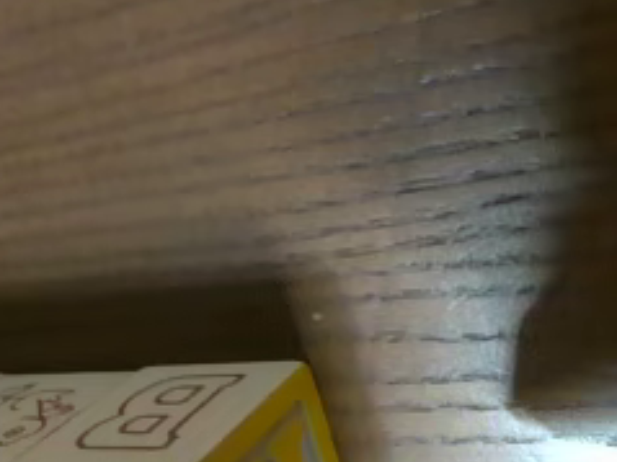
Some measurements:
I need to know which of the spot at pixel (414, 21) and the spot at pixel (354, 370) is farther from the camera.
The spot at pixel (354, 370) is more distant.
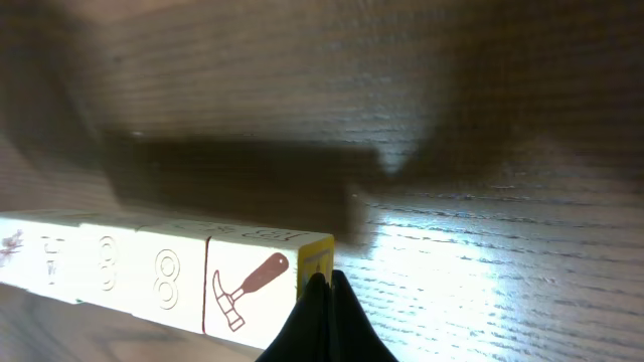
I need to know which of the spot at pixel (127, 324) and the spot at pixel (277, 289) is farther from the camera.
The spot at pixel (127, 324) is more distant.
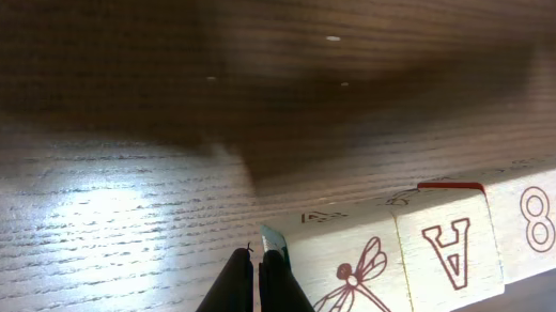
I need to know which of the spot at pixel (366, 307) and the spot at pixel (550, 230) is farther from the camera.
The spot at pixel (550, 230) is more distant.
